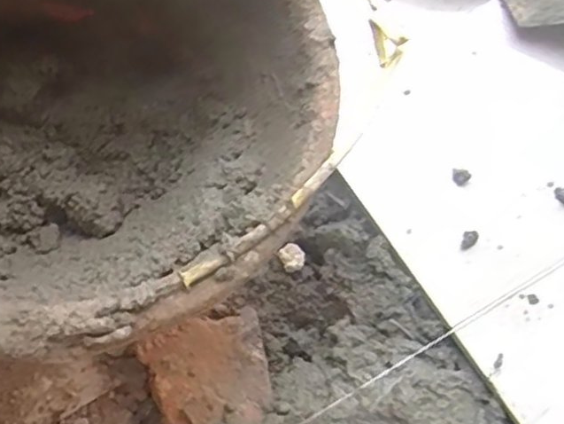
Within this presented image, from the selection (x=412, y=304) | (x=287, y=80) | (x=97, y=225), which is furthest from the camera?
(x=412, y=304)

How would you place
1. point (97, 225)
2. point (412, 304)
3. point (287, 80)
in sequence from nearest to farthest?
1. point (287, 80)
2. point (97, 225)
3. point (412, 304)

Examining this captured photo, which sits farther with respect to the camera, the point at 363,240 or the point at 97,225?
the point at 363,240

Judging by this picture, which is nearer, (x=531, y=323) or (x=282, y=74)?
(x=282, y=74)

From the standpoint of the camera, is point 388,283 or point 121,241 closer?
point 121,241

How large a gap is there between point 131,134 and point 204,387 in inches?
6.86

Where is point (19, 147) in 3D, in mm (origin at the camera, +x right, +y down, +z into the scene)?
(-171, -42, 395)

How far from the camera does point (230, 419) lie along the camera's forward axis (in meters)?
0.414

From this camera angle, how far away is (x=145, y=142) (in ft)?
1.434

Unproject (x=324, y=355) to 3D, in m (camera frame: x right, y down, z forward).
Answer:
(0.025, 0.093, 0.443)

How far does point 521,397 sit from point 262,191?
0.225 metres

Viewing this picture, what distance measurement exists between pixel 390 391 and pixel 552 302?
12.3 cm

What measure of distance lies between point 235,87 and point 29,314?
205 mm

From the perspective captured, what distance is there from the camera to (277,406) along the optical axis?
413 mm

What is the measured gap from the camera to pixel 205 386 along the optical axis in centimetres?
42.2

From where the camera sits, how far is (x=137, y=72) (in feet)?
1.429

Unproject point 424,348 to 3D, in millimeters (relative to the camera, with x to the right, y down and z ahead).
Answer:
(87, 85, 442)

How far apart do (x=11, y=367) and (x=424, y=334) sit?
274 mm

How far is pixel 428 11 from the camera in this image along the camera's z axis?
55.4 centimetres

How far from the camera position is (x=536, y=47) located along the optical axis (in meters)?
0.548

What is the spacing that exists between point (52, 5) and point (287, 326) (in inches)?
11.22

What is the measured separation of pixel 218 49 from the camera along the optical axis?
408 mm

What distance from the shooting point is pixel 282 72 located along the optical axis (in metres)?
0.359
